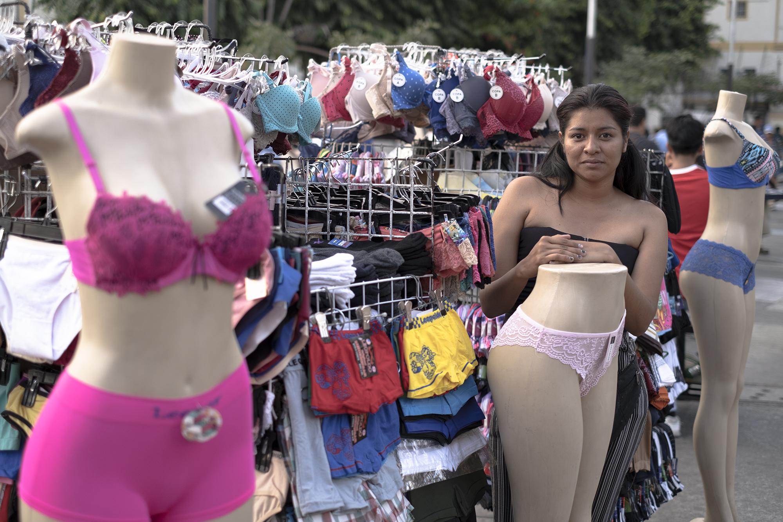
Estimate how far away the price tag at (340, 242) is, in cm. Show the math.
Edge pixels: (327, 243), (352, 243)
Actual size ~ 9.2 cm
Size in the image = 352 - 327 = 25 px
Focal length ~ 770 px
Depth = focal length * actual size / size in the image = 770 * 9.2 / 25 = 283.4 cm
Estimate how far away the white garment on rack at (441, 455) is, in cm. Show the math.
Edge pixels: (397, 458), (486, 443)
Actual size ~ 28.5 cm
Size in the image = sqrt((486 - 397)**2 + (458 - 443)**2) = 90 px
Depth = focal length * actual size / size in the image = 770 * 28.5 / 90 = 243.8 cm
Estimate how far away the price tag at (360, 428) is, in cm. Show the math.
Edge pixels: (355, 414), (355, 443)
Actual size ~ 8.7 cm
Size in the image = 443 - 414 = 29 px
Depth = focal length * actual size / size in the image = 770 * 8.7 / 29 = 231.0 cm
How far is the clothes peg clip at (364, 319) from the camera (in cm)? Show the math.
Edge pixels: (365, 305), (364, 330)
Actual size ~ 7.7 cm
Size in the image = sqrt((365 - 364)**2 + (330 - 305)**2) = 25 px
Depth = focal length * actual size / size in the image = 770 * 7.7 / 25 = 237.2 cm
